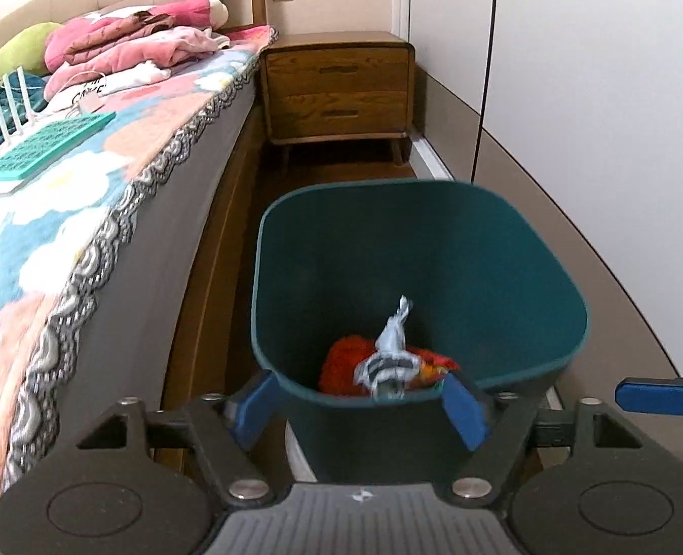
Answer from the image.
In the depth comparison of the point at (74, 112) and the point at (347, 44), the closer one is the point at (74, 112).
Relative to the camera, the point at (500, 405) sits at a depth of 89 millimeters.
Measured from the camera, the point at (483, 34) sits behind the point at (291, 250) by 287 millimeters.
